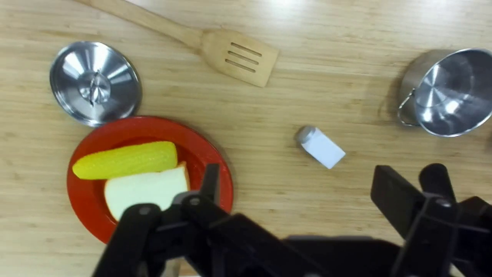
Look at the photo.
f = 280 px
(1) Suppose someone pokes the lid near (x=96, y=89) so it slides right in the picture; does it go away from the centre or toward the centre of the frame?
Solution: Toward the centre.
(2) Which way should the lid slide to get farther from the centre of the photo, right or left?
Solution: Left.
